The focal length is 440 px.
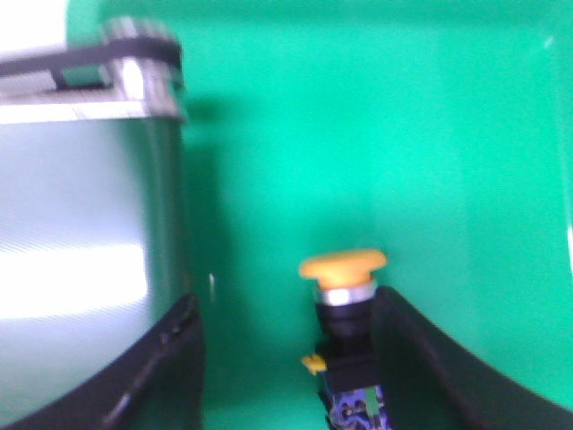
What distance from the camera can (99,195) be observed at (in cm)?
14.1

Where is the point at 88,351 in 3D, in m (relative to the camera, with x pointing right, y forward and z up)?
(-0.062, 0.137, -0.045)

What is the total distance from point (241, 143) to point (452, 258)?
0.389 feet

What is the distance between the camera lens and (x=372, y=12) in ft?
0.719

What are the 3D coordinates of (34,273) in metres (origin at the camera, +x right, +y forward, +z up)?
(-0.079, 0.136, -0.021)

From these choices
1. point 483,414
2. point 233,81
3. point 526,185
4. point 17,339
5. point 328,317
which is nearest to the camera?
point 483,414

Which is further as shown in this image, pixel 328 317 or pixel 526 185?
pixel 526 185

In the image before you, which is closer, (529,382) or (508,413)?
(508,413)

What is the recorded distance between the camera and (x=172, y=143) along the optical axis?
0.517 ft

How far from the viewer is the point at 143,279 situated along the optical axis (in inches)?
5.57

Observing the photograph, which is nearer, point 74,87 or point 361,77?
point 74,87

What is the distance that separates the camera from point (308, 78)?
218 millimetres

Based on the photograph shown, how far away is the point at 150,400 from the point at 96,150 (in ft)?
0.305

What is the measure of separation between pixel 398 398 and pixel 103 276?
0.095m

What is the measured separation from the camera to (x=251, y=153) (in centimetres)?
21.0

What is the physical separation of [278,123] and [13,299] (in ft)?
0.431

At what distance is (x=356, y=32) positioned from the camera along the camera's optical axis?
0.222 metres

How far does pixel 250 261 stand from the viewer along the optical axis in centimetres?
20.2

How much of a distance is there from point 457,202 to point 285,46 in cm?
11.6

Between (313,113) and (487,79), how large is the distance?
9.6cm

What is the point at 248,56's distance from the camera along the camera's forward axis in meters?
0.213

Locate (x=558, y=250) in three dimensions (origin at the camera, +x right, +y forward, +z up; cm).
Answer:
(13.9, 23.0, -2.3)

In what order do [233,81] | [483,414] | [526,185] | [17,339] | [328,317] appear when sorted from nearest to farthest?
[483,414] → [17,339] → [328,317] → [233,81] → [526,185]
